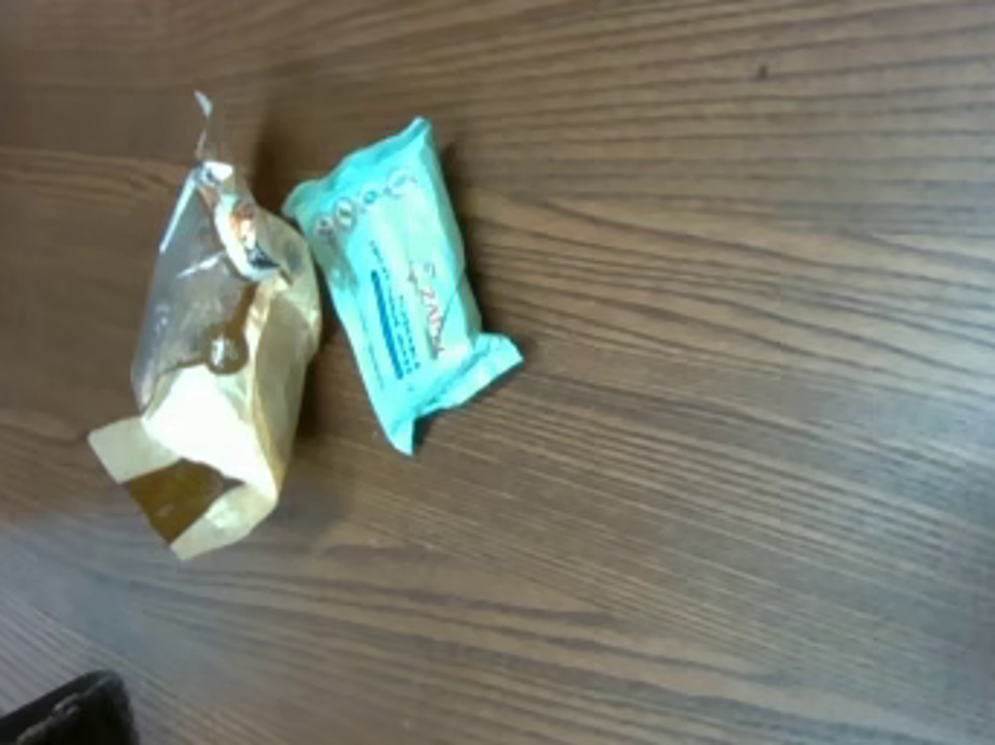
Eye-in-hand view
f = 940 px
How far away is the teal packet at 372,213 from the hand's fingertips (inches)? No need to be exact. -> 13 inches away.
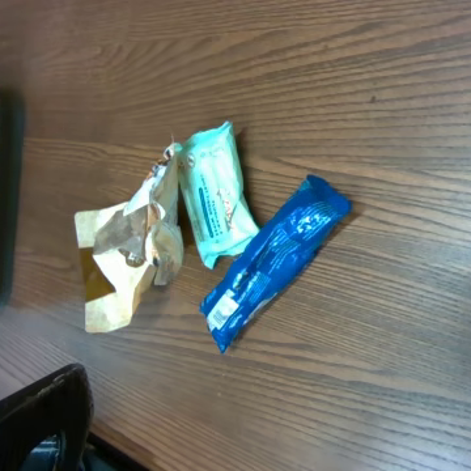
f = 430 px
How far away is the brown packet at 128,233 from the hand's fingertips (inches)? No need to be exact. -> 14 inches away.
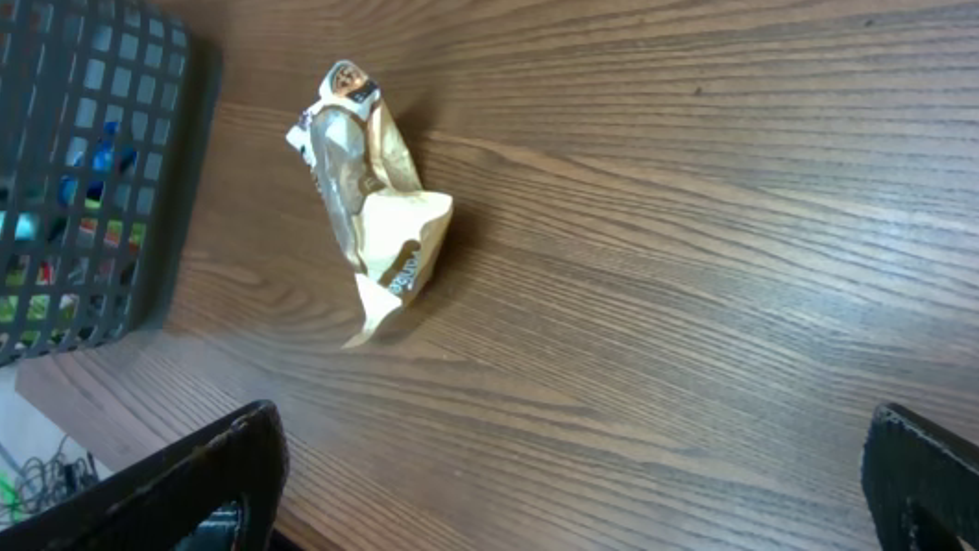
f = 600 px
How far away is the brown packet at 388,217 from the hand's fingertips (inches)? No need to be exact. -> 13 inches away.
